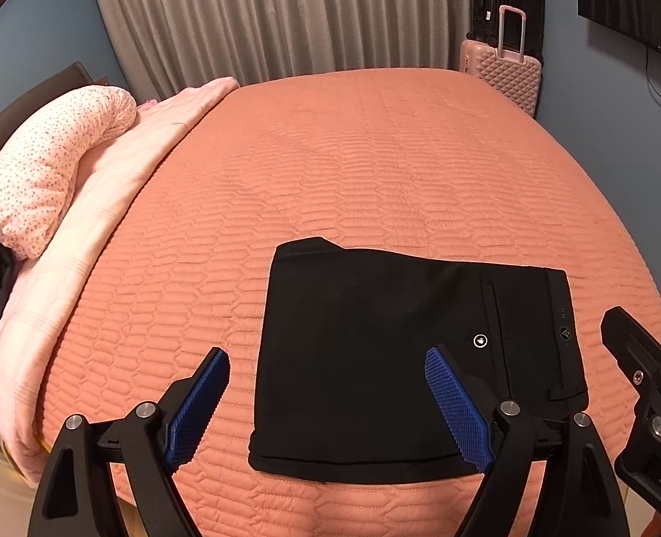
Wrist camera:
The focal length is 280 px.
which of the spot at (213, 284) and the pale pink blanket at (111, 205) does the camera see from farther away That's the pale pink blanket at (111, 205).
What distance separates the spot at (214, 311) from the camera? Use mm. That's 346 millimeters.
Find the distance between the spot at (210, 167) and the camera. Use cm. 61 centimeters from the camera.
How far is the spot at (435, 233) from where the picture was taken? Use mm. That's 384 millimeters.
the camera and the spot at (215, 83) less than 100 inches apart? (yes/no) Yes.
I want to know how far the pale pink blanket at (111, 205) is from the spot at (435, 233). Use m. Estimated: 0.70 meters.
